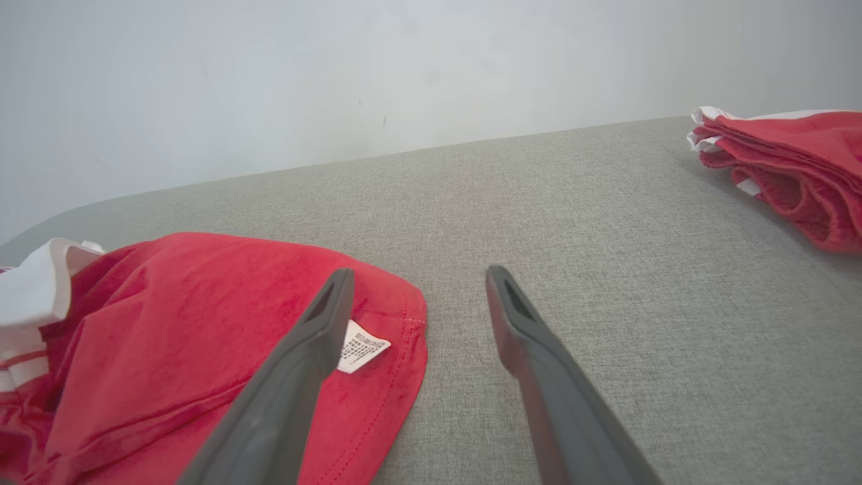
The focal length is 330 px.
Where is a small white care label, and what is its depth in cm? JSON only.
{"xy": [363, 345], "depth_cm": 16.6}
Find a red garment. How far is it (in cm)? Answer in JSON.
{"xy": [190, 300], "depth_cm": 17.8}
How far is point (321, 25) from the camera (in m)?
0.476
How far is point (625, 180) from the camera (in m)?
0.269
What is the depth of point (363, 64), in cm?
50.4
